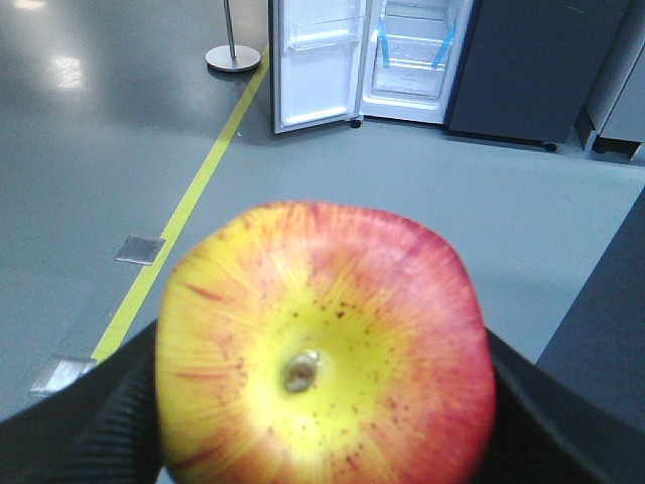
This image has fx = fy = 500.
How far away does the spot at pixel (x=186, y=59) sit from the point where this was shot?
257.2 centimetres
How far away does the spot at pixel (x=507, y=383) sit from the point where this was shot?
8.6 centimetres
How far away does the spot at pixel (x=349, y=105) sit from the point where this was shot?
206.5 centimetres
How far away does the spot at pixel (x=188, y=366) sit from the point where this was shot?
8.6 centimetres
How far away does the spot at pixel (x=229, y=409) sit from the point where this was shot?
8.4 centimetres
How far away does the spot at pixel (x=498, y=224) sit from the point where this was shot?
171.9 centimetres
